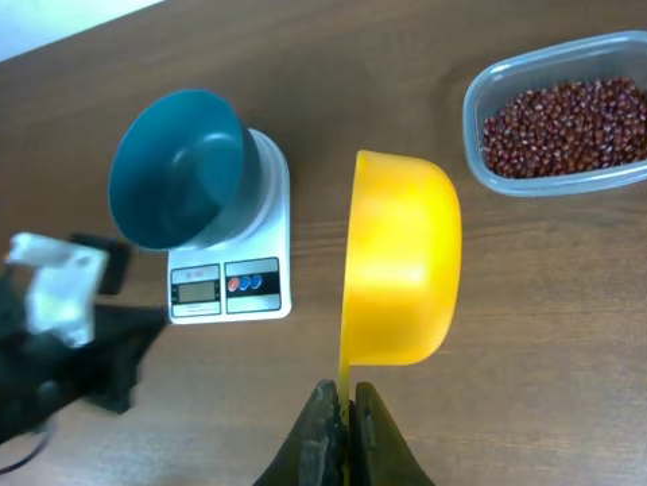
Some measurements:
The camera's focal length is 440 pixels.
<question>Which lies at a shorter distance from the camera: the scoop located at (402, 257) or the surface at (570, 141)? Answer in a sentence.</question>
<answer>Comparing how far the scoop located at (402, 257) and the surface at (570, 141) are from the camera, the nearer is the scoop located at (402, 257).</answer>
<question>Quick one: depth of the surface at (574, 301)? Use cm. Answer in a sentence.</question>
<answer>Relative to the camera, the surface at (574, 301) sits at a depth of 35.7 cm.</answer>
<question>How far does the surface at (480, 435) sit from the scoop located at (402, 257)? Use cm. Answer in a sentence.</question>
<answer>Measured point to point, the scoop located at (402, 257) and the surface at (480, 435) are 33.2 cm apart.</answer>
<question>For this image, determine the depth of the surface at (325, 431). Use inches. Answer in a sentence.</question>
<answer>In camera coordinates, the surface at (325, 431) has a depth of 2.8 in.</answer>
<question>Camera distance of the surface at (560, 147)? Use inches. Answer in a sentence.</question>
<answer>In this image, the depth of the surface at (560, 147) is roughly 13.5 in.</answer>
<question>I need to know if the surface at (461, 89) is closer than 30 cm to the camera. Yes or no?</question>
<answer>No</answer>
